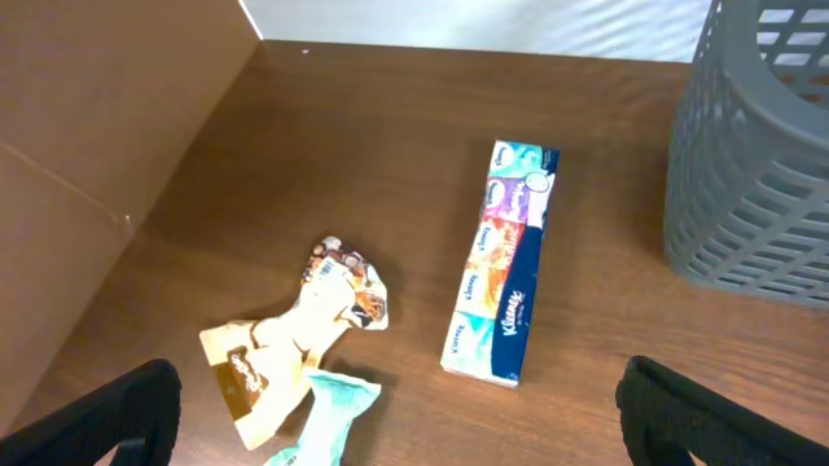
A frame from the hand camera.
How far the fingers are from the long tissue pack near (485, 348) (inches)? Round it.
approx 12 inches

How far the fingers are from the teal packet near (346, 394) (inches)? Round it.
approx 14 inches

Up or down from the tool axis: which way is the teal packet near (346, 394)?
down

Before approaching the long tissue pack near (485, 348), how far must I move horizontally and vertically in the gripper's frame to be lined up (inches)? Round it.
3 inches right, 8 inches down

